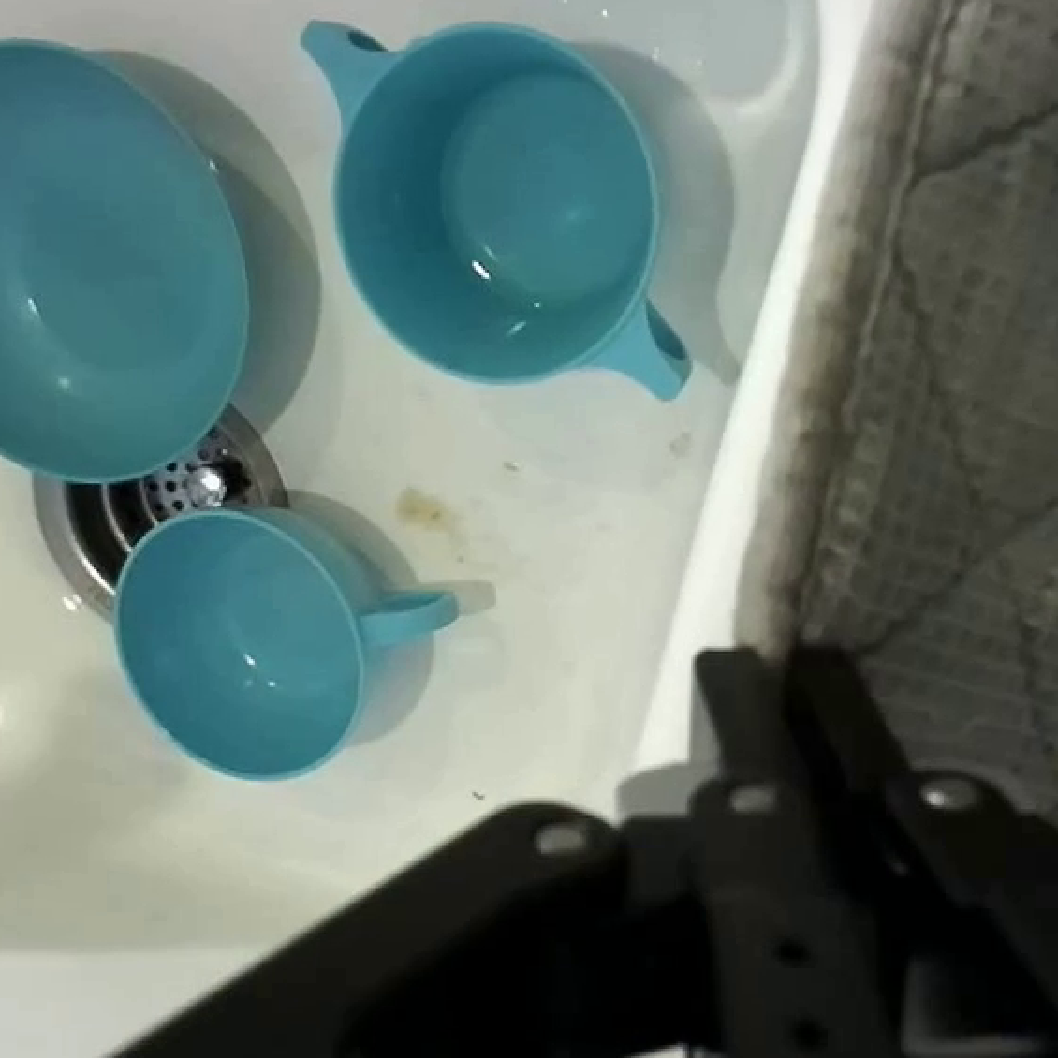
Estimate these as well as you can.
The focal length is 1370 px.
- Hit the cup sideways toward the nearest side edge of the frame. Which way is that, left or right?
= left
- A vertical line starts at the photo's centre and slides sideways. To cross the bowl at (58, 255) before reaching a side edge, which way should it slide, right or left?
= left
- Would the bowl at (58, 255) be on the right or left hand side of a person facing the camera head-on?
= right
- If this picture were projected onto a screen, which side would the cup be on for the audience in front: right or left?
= left
